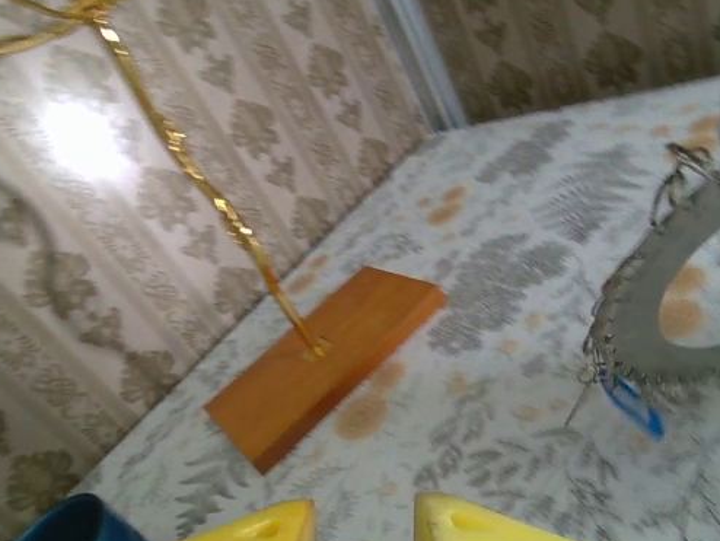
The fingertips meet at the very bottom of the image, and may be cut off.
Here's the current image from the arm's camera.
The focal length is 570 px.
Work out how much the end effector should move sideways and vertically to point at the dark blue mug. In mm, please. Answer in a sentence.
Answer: Move 188 mm to the left and 229 mm down.
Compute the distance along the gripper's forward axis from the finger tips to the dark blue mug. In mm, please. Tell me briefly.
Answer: Estimated 204 mm.
